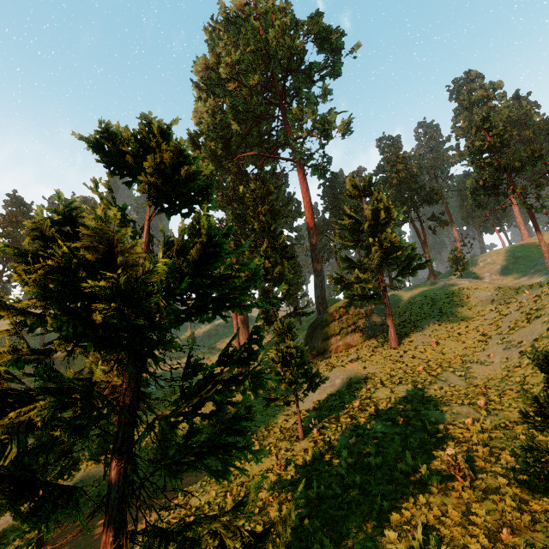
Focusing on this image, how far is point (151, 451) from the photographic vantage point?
20422 millimetres

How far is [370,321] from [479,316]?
10441mm

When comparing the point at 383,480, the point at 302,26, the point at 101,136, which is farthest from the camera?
the point at 302,26

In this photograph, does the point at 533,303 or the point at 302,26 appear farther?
the point at 302,26

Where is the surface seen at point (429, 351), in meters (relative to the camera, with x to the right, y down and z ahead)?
(11.62, 5.76, 20.61)

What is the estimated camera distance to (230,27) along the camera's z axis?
136 ft

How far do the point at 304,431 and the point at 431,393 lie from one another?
23.4ft

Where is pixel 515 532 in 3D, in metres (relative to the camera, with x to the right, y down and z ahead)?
(4.93, 5.29, 5.63)

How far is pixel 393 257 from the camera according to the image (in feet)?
76.7

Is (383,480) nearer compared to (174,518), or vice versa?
(383,480)

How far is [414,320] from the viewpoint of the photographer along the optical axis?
28.7m

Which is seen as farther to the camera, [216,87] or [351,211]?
[216,87]

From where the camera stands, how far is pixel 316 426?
49.4 ft

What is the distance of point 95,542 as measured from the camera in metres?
12.7

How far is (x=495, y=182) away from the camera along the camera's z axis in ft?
112

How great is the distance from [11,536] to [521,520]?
74.0 ft

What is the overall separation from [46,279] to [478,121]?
49357 mm

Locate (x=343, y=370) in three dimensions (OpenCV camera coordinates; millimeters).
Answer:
(5357, 7421, 21297)

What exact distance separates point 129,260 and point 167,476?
4.38m

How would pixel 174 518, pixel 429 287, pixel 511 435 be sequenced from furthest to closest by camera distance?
pixel 429 287
pixel 174 518
pixel 511 435

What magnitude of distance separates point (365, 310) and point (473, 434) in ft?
75.8

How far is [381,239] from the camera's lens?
73.0ft

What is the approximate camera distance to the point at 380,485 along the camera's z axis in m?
8.28
